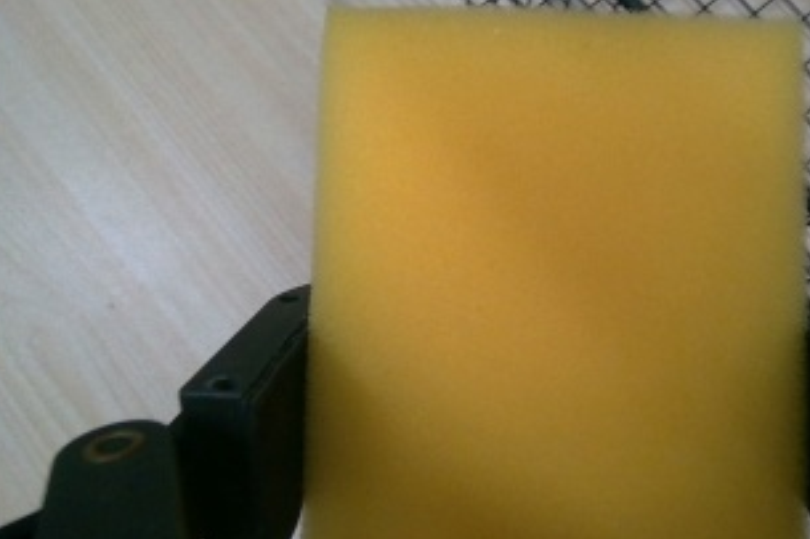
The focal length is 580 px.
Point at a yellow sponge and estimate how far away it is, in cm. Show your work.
Pixel: (559, 301)
Endpoints: (314, 300), (806, 300)
Size in pixels = 806 - 314 = 492 px
Actual size: about 6.5 cm
Distance from the camera = focal length * actual size / size in pixels = 580 * 6.5 / 492 = 7.7 cm
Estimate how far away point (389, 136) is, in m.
0.07
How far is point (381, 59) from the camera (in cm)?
7.3
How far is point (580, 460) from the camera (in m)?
0.07
